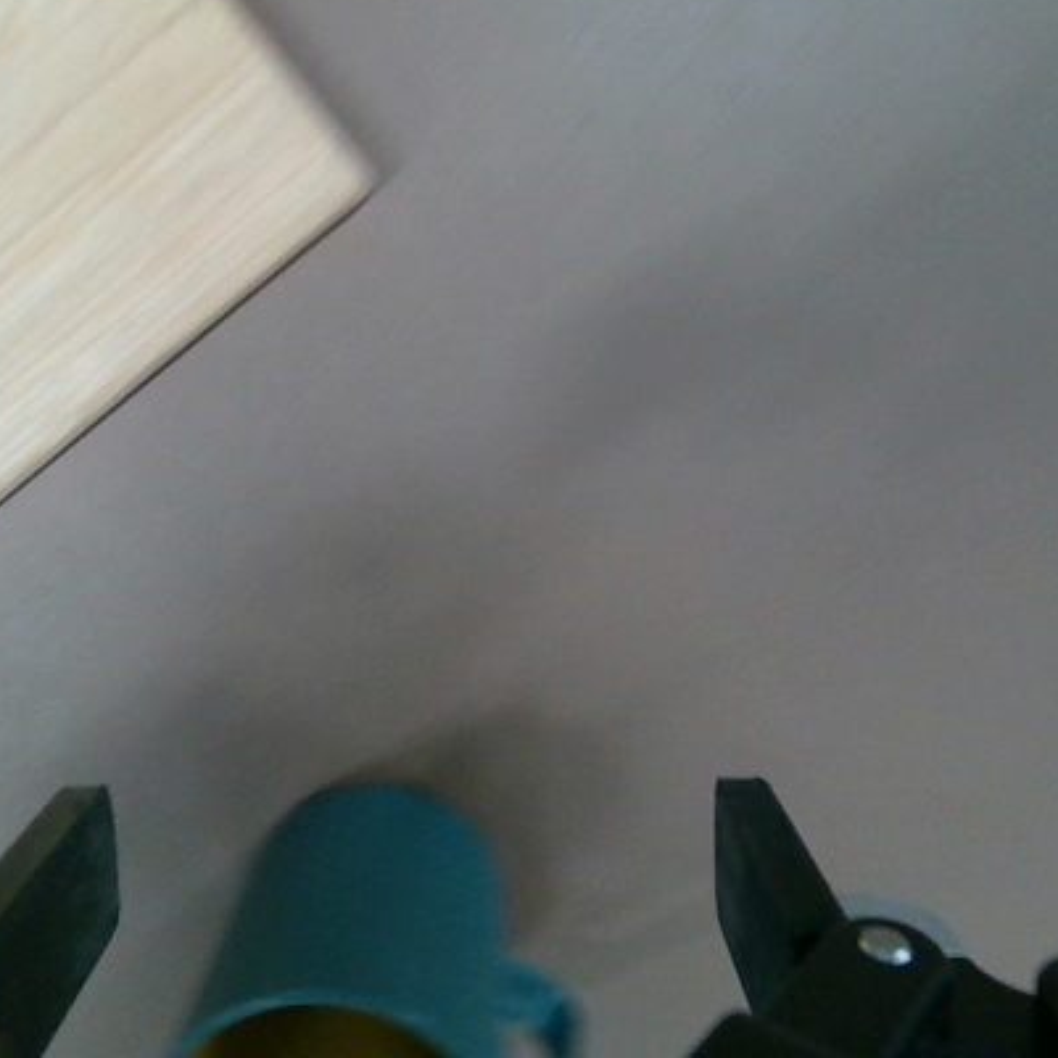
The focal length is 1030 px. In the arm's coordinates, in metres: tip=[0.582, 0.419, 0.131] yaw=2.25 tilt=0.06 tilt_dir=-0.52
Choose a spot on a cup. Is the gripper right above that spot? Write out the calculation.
Cup: pixel (362, 951)
Going straight down, the gripper lands at: (468, 575)
Offset right in the picture ≈ -0.020 m
Offset up in the picture ≈ -0.066 m
Picture right, in the arm's axes = (cos(yaw), sin(yaw)) = (cos(2.25), sin(2.25)) = (-0.628, 0.778)
Picture up, in the arm's axes = (-sin(yaw), cos(yaw)) = (-0.778, -0.628)
Move = offset right · picture right + offset up · picture up = -0.020 · (-0.628, 0.778) + (-0.066) · (-0.778, -0.628) = (0.064, 0.026) m
Goal = tip + move = (0.582, 0.419) + (0.064, 0.026) = (0.646, 0.445) m
Distance to move = √(0.064² + 0.026²) = 0.069 m
Lined up (within 0.02 m)? 0.069 ≥ 0.02, so no
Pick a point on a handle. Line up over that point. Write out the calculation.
Handle: pixel (539, 1006)
Going straight down, the gripper lands at: (468, 575)
Offset right in the picture ≈ 0.020 m
Offset up in the picture ≈ -0.127 m
Picture right, in the arm's axes = (cos(yaw), sin(yaw)) = (cos(2.25), sin(2.25)) = (-0.628, 0.778)
Picture up, in the arm's axes = (-sin(yaw), cos(yaw)) = (-0.778, -0.628)
Move = offset right · picture right + offset up · picture up = 0.020 · (-0.628, 0.778) + (-0.127) · (-0.778, -0.628) = (0.086, 0.095) m
Goal = tip + move = (0.582, 0.419) + (0.086, 0.095) = (0.668, 0.514) m
Distance to move = √(0.086² + 0.095²) = 0.128 m
Lined up to begin with (within 0.02 m)? 0.128 ≥ 0.02, so no
